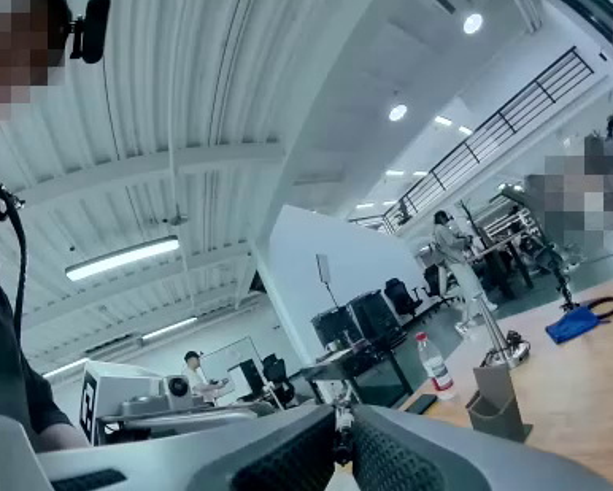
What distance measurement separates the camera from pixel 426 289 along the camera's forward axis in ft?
15.35

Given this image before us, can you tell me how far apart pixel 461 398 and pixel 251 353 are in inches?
175.42

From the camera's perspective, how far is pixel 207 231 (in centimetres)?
305.0

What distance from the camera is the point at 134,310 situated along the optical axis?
12.463ft

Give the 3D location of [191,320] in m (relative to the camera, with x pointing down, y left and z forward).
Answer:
(1.315, 2.192, 4.229)

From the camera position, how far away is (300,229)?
154.51 inches

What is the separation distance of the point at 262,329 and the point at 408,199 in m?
4.65

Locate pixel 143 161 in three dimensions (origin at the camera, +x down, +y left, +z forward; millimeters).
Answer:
(-692, 1280, 1764)

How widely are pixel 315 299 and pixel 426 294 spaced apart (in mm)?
2697

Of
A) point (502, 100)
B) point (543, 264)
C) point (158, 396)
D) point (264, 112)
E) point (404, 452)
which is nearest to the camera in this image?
point (404, 452)

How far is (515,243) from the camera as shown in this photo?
2.70 m

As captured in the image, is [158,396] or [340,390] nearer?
[158,396]

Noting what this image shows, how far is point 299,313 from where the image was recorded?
336.2 centimetres

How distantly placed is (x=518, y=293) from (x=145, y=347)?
619.8 centimetres

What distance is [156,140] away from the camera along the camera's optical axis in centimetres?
174.4

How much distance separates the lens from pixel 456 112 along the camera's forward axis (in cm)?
497.5

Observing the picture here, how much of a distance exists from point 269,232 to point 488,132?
5390 mm

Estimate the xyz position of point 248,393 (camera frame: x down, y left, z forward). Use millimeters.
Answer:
(1930, 845, 2827)

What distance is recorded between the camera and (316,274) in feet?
12.20

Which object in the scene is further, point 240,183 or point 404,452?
point 240,183

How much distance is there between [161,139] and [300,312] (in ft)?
8.64

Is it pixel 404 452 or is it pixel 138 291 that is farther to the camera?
pixel 138 291

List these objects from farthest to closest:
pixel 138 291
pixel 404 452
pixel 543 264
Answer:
pixel 138 291 → pixel 543 264 → pixel 404 452
